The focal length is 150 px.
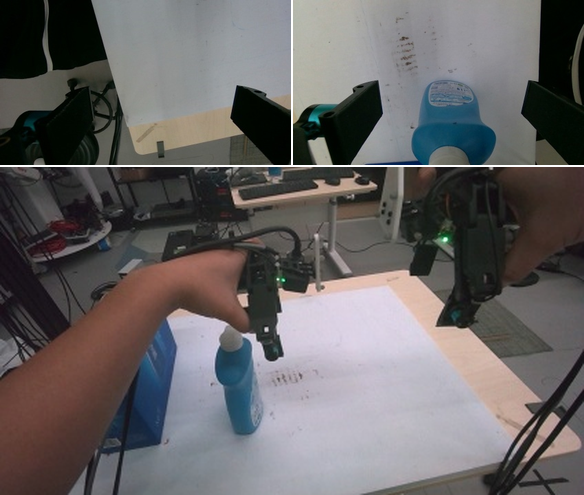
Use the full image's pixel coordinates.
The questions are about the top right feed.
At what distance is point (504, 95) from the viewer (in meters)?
0.291

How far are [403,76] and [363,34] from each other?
0.102m

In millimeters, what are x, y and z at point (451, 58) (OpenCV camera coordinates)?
(24, -45, 274)

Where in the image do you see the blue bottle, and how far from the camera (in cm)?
(452, 127), 13.2 cm

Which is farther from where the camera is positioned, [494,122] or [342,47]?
[494,122]

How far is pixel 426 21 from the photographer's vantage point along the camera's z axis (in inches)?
10.15

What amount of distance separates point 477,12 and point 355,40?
0.221 metres

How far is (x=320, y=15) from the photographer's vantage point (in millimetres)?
261

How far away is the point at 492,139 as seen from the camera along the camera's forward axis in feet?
0.468

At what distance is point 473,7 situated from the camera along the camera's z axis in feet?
0.817

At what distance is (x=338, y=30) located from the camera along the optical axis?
0.873 ft

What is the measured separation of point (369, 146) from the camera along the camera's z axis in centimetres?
33.2

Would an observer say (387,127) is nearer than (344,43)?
No

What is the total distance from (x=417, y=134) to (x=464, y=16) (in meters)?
0.208

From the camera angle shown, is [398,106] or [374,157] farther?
[374,157]

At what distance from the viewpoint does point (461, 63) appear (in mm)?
276

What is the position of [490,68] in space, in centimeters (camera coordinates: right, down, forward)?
(9.7, -2.6, 27.7)

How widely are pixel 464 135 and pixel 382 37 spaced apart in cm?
22.4
